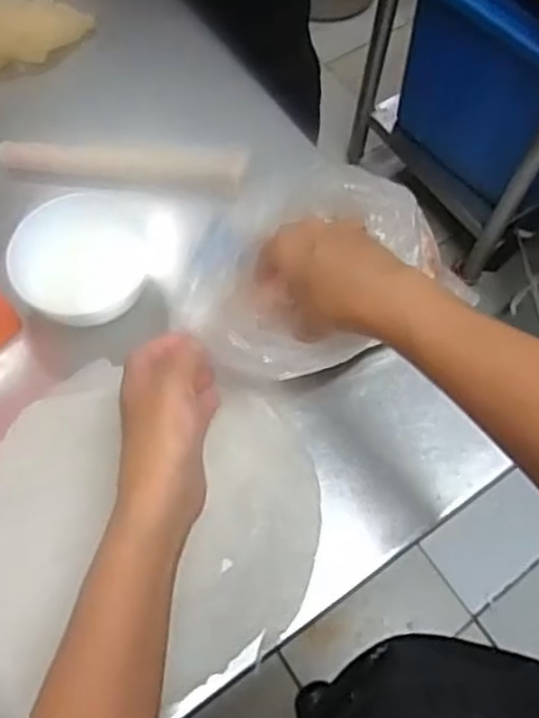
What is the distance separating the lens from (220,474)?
510 millimetres

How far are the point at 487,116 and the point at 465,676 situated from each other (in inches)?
39.33

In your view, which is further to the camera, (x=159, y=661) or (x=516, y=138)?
(x=516, y=138)

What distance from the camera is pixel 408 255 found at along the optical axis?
0.486 metres

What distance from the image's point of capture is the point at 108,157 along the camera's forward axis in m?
0.603

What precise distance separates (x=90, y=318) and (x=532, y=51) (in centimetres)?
87.3

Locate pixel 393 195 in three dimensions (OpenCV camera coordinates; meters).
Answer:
(0.089, -0.118, 0.500)

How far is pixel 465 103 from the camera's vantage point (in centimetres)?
124.2

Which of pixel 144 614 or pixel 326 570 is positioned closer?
pixel 144 614

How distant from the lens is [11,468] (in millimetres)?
504

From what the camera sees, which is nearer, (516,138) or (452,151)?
(516,138)

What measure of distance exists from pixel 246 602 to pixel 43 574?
13.2 cm

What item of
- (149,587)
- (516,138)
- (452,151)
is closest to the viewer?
(149,587)

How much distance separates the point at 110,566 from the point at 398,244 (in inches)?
10.80

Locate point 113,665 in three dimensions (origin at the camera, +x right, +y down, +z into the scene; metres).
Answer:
(-0.073, 0.140, 0.355)

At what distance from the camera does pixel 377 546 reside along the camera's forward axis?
50.7cm

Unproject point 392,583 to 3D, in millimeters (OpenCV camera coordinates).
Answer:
(209, 373, 1273)

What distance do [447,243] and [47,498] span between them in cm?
126.6

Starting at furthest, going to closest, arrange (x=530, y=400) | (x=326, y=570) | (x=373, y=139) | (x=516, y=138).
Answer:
(x=373, y=139) → (x=516, y=138) → (x=326, y=570) → (x=530, y=400)

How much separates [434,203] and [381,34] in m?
0.394

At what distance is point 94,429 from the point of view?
514 mm

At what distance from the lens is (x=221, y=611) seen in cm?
48.0

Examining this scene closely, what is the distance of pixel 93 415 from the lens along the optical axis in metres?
0.516
